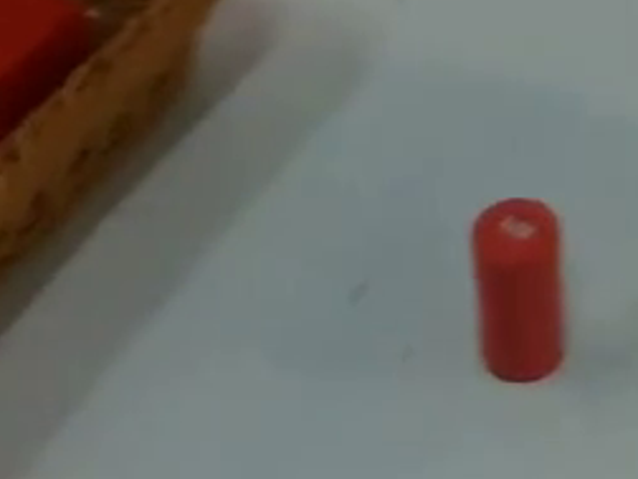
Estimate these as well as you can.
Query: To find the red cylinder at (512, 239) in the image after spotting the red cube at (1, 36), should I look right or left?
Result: Right.
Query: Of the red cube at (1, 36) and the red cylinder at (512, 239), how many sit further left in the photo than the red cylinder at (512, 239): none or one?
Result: One.
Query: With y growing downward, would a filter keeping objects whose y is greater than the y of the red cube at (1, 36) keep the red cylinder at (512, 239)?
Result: Yes.
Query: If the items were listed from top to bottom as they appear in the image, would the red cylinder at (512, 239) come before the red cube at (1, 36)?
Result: No.
